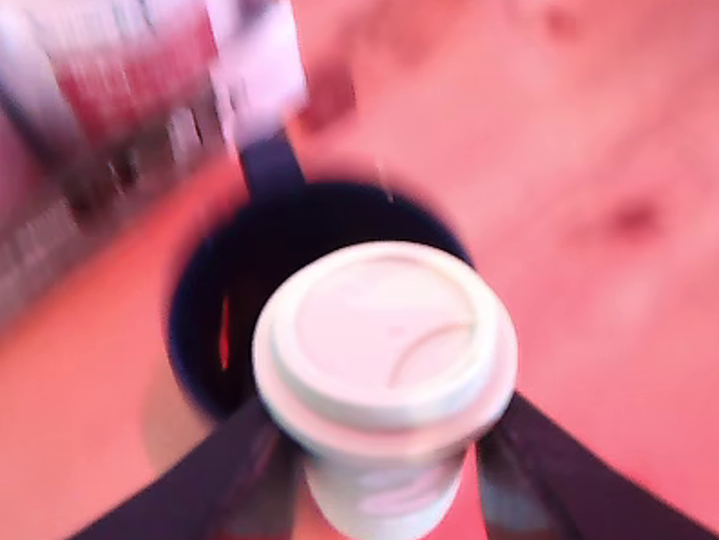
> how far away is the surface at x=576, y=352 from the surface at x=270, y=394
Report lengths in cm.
21.8 centimeters
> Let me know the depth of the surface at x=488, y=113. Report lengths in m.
0.343 meters
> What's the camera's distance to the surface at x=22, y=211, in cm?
26.7 centimeters
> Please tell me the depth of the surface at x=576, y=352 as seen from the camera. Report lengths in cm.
30.2 centimeters
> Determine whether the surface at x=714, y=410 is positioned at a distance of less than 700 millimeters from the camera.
yes
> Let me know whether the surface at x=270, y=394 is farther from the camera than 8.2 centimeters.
yes
